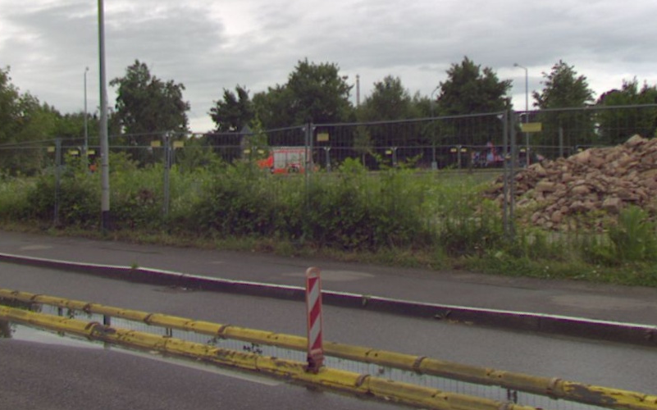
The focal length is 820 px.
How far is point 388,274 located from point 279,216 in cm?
299

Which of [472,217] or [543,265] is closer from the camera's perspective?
[543,265]

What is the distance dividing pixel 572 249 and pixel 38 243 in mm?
10198

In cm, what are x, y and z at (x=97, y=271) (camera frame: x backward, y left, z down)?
(-1203, 346, 95)

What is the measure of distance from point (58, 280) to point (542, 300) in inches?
259

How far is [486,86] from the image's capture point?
7401 cm

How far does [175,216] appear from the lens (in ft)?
49.9

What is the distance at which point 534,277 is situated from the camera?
1014 centimetres

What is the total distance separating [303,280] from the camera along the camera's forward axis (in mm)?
10573

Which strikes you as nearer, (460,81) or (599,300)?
(599,300)

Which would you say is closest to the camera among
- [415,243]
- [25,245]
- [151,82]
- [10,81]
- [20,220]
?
[415,243]

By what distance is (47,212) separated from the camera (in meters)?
17.6

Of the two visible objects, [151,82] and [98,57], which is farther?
[151,82]

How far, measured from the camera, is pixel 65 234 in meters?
16.4

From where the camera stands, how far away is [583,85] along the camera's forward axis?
3066 inches

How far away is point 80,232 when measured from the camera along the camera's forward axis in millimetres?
16392

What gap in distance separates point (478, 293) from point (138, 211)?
330 inches

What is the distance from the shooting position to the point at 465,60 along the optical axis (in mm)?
74329

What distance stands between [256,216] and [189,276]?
3133 millimetres

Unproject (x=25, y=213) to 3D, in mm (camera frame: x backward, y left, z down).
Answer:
(-18111, 6903, 193)

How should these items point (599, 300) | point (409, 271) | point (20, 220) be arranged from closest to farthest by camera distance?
point (599, 300) < point (409, 271) < point (20, 220)

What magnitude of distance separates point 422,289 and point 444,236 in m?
2.11

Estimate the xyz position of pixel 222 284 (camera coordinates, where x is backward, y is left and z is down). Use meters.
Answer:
(-10.42, 1.35, 0.98)
